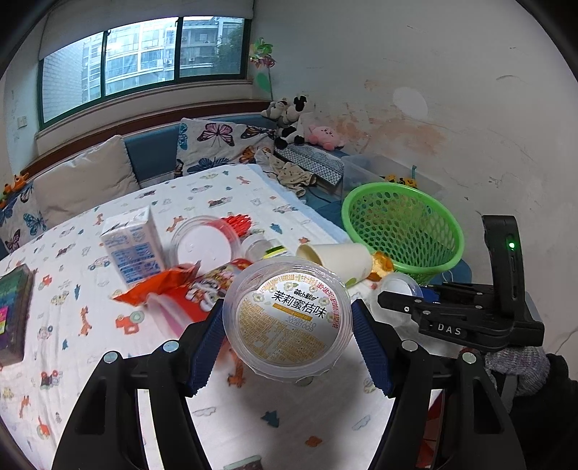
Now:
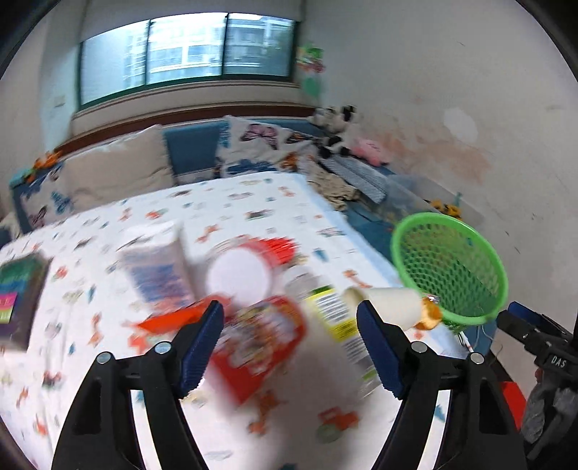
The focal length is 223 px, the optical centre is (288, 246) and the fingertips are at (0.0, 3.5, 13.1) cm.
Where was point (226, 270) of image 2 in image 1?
[193, 244]
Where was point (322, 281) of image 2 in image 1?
[275, 243]
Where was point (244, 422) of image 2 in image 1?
[223, 375]
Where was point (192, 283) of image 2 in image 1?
[164, 261]
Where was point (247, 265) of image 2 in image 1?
[210, 238]
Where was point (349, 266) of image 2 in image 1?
[303, 234]
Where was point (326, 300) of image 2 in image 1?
[280, 256]
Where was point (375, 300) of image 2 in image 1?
[325, 255]
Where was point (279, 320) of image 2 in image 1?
[239, 273]
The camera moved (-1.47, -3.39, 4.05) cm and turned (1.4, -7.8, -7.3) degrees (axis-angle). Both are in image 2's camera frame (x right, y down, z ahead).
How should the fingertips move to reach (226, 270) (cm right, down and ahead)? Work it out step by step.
Match in image 1: (193, 244)
Lens distortion: small
Without the rotation = (193, 244) rotated by (-1.4, 7.8, 7.3) degrees = (228, 240)
Disparity in y = 240 - 270 = -30 px
Pixels from centre = 240 - 246 = -6 px
Depth = (focal length * move down - pixels from centre * move ahead) / disparity = (223 * (-3.39) - (-6) * 4.05) / (-30) = (-755.97 - (-24.3)) / (-30) = -731.67 / (-30) = 24.4 cm
Right of the camera ~ -6.9 cm
Down from the camera ~ 2.8 cm
From the fingertips = (right, down, depth) - fingertips = (-6.9, 2.8, 24.4) - (0.0, 3.5, 13.1) = (-6.9, -0.7, 11.3) cm
Between the fingers? no
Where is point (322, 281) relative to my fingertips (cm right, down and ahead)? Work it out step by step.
Match in image 1: (275, 243)
Lens distortion: small
Without the rotation = (275, 243) rotated by (-1.4, 7.8, 7.3) degrees = (305, 249)
Disparity in y = 249 - 281 = -32 px
Pixels from centre = 249 - 246 = 3 px
Depth = (focal length * move down - pixels from centre * move ahead) / disparity = (223 * (-3.39) - 3 * 4.05) / (-32) = (-755.97 - 12.15) / (-32) = -768.12 / (-32) = 24.0 cm
Right of the camera = (x - centre x) * depth / focal length = (322 - 288) * 24.0 / 223 = 3.7 cm
Down from the camera = (y - centre y) * depth / focal length = (281 - 246) * 24.0 / 223 = 3.8 cm
From the fingertips = (right, down, depth) - fingertips = (3.7, 3.8, 24.0) - (0.0, 3.5, 13.1) = (3.7, 0.3, 10.9) cm
Between the fingers? no
